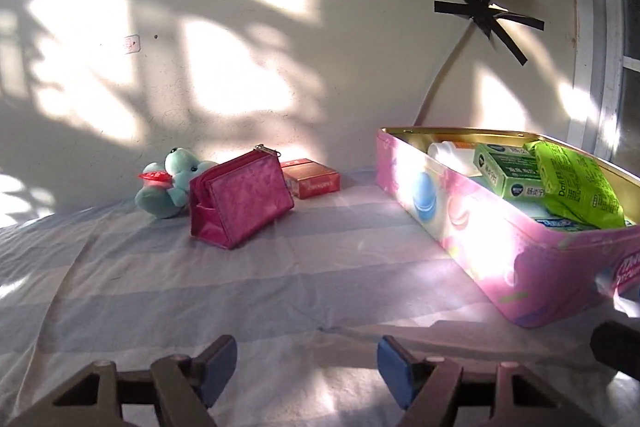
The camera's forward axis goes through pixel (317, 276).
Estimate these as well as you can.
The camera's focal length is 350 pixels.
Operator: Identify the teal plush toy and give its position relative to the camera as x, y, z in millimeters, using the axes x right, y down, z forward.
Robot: (-150, -71, 340)
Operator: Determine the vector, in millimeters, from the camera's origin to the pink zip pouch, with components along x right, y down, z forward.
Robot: (-58, -60, 299)
